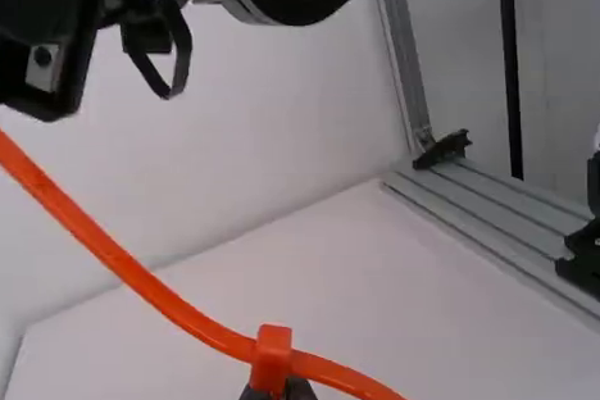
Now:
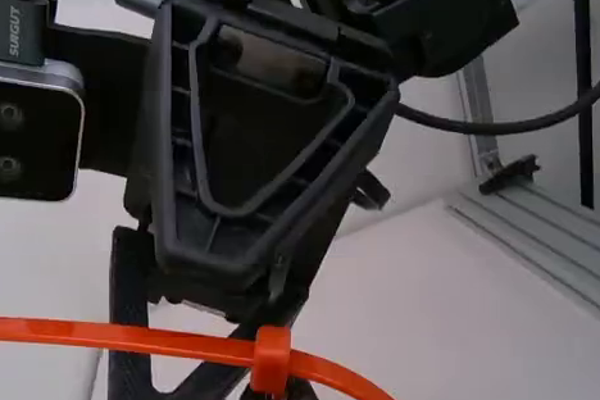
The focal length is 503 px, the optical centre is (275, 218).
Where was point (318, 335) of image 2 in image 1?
[250, 318]
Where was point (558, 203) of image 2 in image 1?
[489, 175]
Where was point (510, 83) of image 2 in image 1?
[441, 59]
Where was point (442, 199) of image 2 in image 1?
[378, 177]
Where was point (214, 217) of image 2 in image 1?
moved
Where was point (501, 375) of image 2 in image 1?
[434, 347]
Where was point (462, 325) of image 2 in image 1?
[395, 300]
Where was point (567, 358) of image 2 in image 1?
[498, 327]
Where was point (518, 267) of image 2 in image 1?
[451, 240]
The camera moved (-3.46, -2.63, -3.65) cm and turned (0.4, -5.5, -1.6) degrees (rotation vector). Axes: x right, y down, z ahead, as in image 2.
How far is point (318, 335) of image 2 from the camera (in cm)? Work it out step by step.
In image 1: (250, 318)
Lens distortion: small
Corrected for the turn = (250, 318) rotated by (-0.4, 5.5, 1.6) degrees = (295, 322)
Parallax in x = 295 - 318 = -23 px
Pixels from centre = 295 - 275 = 20 px
Depth = (focal length * move right - pixels from centre * move ahead) / parallax = (503 * (-3.46) - 20 * (-3.65)) / (-23) = (-1740.38 - (-73)) / (-23) = -1667.38 / (-23) = 72.5 cm
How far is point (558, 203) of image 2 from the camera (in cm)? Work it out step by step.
In image 1: (489, 175)
Lens distortion: small
Corrected for the turn = (489, 175) rotated by (-0.4, 5.5, 1.6) degrees = (550, 184)
Parallax in y = 184 - 203 = -19 px
Pixels from centre = 184 - 218 = -34 px
Depth = (focal length * move down - pixels from centre * move ahead) / parallax = (503 * (-2.63) - (-34) * (-3.65)) / (-19) = (-1322.89 - 124.1) / (-19) = -1446.99 / (-19) = 76.2 cm
